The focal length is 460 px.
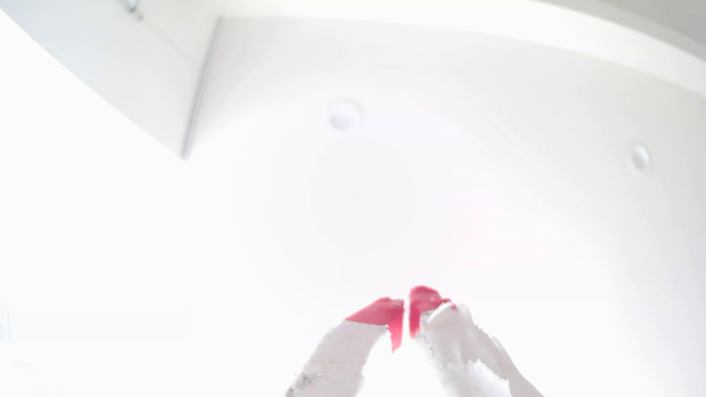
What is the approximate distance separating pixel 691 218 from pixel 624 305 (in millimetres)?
94

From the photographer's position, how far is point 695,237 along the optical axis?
265mm

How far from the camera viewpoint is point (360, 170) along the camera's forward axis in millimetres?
281

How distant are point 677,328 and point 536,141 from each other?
0.625 feet

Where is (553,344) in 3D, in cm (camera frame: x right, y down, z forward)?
(12.0, 9.0, 26.5)

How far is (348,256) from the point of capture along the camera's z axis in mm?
276

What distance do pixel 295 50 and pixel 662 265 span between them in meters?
0.306

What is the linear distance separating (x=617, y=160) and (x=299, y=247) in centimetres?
22.5

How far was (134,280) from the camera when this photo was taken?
0.273 metres

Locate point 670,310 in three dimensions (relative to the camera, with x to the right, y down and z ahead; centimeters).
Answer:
(22.8, 7.9, 26.2)

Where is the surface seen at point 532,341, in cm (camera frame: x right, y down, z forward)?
(10.5, 8.7, 26.6)

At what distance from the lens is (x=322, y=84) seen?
28.7cm

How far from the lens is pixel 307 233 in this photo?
278 millimetres

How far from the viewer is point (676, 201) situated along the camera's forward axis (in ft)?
0.881

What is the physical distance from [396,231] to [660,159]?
0.683 ft

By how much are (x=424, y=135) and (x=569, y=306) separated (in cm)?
14.8

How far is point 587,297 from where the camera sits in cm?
26.7

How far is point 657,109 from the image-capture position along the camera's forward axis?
0.276 meters
